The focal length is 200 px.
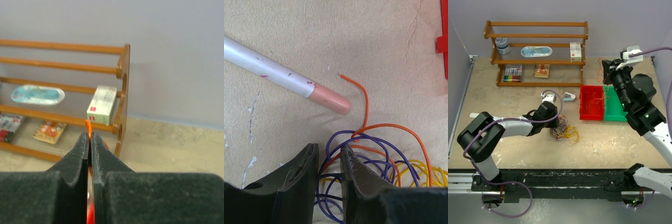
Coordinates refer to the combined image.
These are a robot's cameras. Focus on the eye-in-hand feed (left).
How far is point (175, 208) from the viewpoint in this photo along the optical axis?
0.031m

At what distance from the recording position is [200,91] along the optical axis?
1.992 ft

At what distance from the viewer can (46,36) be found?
0.577 meters

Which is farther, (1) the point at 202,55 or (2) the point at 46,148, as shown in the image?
(2) the point at 46,148

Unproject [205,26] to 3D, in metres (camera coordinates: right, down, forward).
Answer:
(0.212, -0.195, 0.488)

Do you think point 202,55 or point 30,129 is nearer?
point 202,55

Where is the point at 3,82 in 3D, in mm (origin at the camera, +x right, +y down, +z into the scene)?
(-355, -96, 630)

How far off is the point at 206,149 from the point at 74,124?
40.3 centimetres

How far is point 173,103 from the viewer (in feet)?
2.154

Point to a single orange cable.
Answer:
(88,126)

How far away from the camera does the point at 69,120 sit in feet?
1.663

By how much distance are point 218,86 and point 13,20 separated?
60.9cm

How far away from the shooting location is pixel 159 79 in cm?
60.6

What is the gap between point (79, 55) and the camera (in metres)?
0.502

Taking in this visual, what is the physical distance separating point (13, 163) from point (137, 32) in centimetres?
51.9

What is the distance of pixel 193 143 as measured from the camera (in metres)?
0.648

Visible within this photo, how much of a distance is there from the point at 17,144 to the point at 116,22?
0.482 metres

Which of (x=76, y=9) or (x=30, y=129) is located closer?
(x=76, y=9)
